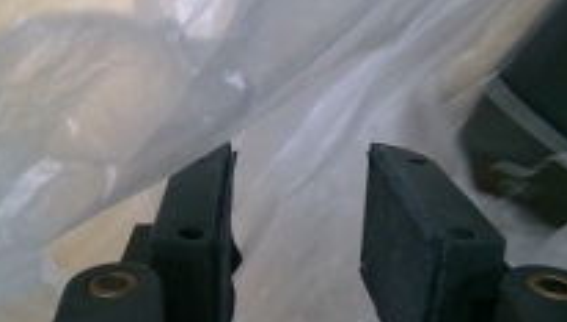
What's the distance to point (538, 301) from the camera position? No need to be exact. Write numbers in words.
seven centimetres

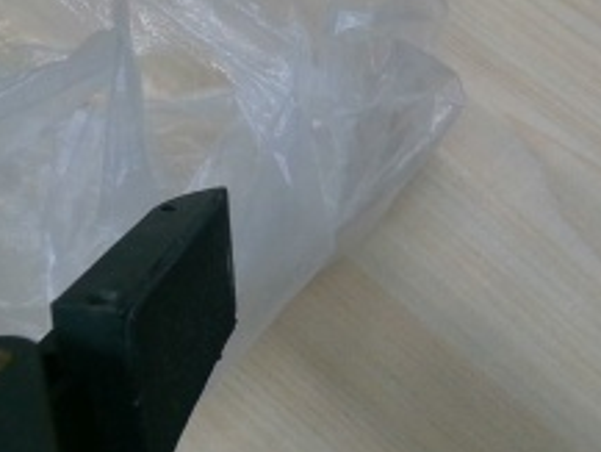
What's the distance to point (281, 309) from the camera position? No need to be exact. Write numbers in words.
eighteen centimetres

